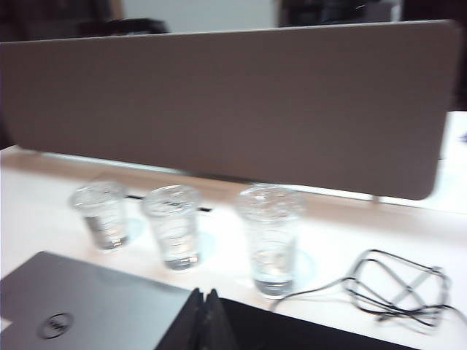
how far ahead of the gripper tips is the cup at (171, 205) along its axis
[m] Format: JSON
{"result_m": 0.344}
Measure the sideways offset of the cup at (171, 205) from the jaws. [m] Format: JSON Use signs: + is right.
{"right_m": -0.100}
